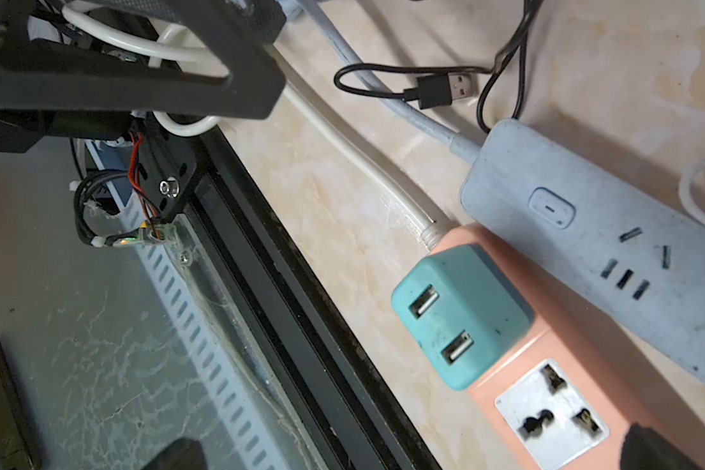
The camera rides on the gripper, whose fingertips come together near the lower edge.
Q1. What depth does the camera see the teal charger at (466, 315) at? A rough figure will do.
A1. About 14 centimetres from the camera.

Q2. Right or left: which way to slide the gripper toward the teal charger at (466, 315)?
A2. Right, I think.

